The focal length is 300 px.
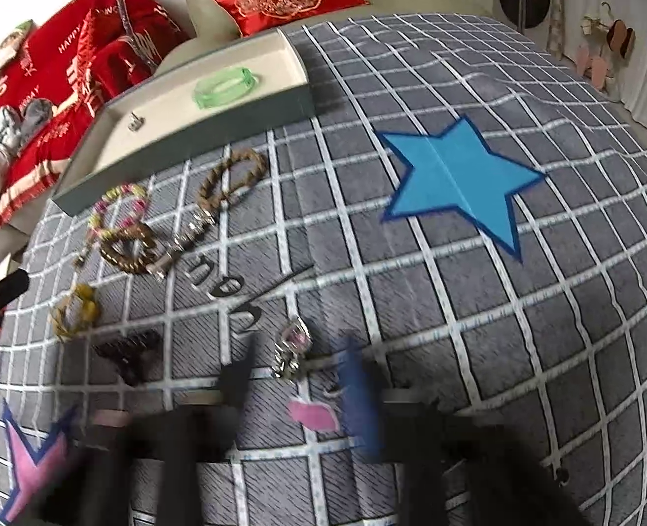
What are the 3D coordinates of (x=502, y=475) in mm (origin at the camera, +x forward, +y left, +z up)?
(53, -47, -53)

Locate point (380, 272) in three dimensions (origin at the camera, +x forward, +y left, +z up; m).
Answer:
(0.161, -0.031, -0.005)

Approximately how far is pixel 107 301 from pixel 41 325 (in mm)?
108

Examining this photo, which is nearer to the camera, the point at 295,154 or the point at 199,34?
the point at 295,154

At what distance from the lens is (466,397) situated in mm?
120

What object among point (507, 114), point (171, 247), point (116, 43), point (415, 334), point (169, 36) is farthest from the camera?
point (169, 36)

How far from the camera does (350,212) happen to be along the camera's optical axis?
0.602ft

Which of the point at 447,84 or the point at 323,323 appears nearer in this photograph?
the point at 323,323

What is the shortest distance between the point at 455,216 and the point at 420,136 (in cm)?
7.9

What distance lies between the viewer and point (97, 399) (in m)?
0.145

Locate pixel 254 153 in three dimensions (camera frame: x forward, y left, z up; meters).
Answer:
(0.219, 0.052, 0.084)

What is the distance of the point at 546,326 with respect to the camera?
0.127m

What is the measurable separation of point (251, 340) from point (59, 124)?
50.66 inches

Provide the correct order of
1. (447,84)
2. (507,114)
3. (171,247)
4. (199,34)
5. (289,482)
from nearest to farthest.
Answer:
(289,482)
(171,247)
(507,114)
(447,84)
(199,34)

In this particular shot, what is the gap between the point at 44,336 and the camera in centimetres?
18.0

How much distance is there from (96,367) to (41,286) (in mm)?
157

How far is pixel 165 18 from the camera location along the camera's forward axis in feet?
3.096

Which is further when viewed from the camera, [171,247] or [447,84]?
[447,84]

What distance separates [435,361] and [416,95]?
0.227 meters

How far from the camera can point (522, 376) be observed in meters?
0.118

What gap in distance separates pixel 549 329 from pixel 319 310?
127mm

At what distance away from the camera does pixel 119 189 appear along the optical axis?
23.9 cm

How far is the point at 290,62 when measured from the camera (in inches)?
12.20
